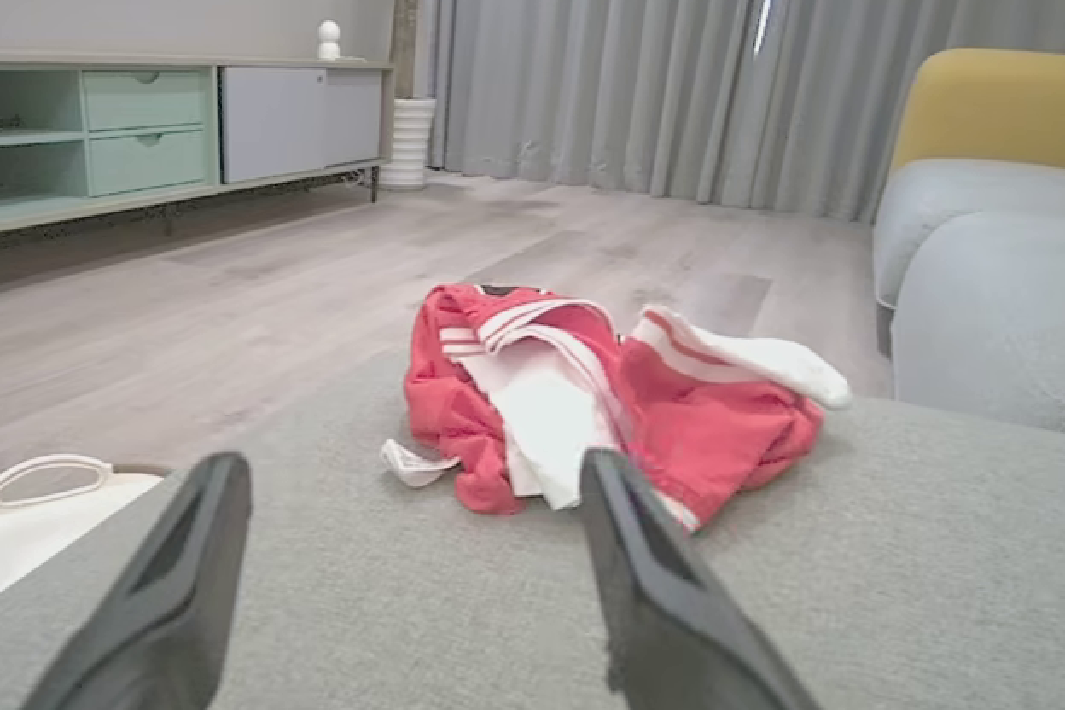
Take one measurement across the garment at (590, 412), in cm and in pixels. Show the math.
Physical span ≈ 18.4 cm
Edges: (405, 386), (811, 445)
Span in pixels = √((811 - 405)² + (445 - 386)²) = 410 px
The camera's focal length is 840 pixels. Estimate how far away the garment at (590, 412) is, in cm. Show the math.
Distance = focal length · physical span / span in pixels = 840 · 18.4 / 410 = 37.7 cm
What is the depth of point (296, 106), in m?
2.579
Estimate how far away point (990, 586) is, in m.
0.300
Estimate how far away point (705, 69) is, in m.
3.514
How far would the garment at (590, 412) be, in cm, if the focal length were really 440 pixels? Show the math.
Distance = focal length · physical span / span in pixels = 440 · 18.4 / 410 = 19.7 cm
